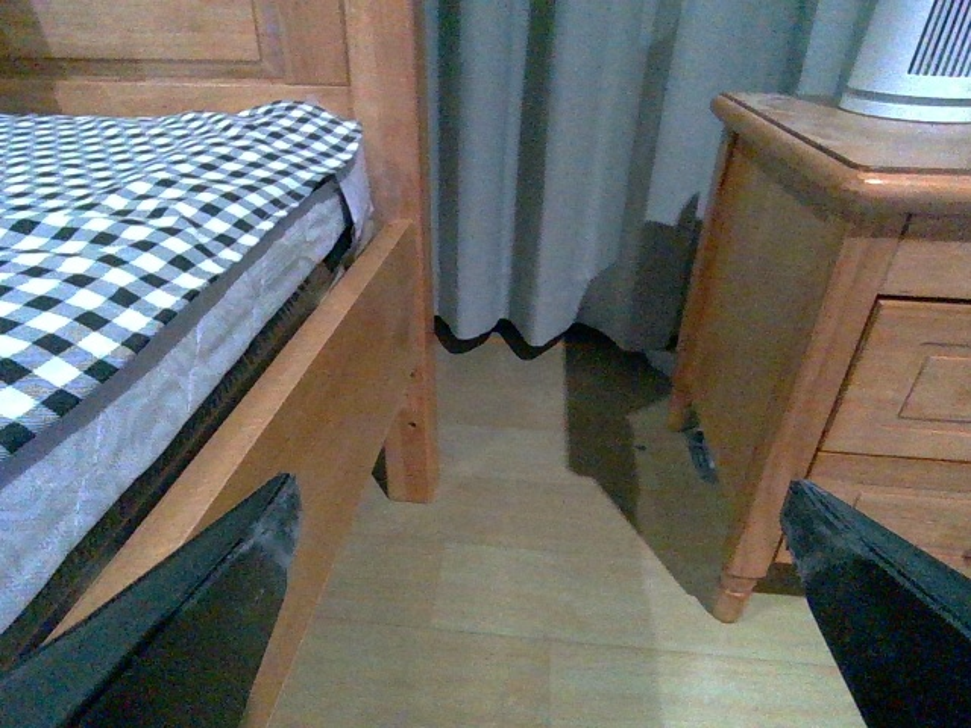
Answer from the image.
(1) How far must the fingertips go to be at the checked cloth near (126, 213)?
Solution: approx. 29.6 cm
